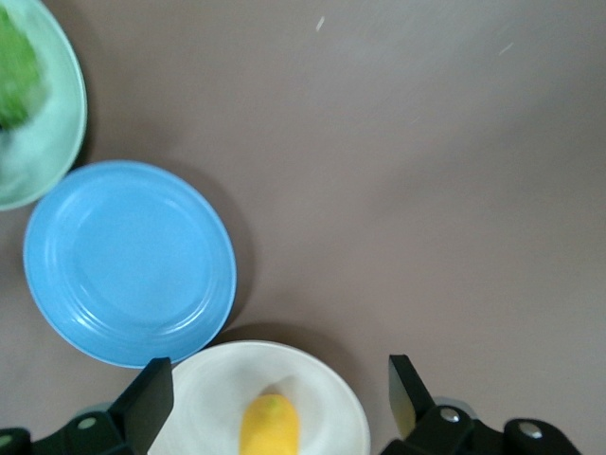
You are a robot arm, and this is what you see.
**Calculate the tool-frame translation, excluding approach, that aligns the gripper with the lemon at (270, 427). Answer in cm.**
left 1.9 cm / down 13.2 cm

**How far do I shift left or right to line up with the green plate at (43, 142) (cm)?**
left 22.2 cm

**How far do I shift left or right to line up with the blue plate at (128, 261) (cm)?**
left 15.6 cm

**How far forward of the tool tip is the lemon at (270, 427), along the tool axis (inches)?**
5.7 in

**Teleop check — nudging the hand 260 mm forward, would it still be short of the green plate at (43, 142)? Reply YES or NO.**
NO

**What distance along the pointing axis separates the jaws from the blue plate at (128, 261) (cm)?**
18.7 cm

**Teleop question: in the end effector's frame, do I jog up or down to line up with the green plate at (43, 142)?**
up

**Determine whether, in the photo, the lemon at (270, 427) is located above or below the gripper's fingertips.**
below

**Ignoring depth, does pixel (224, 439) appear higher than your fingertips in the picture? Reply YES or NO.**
NO

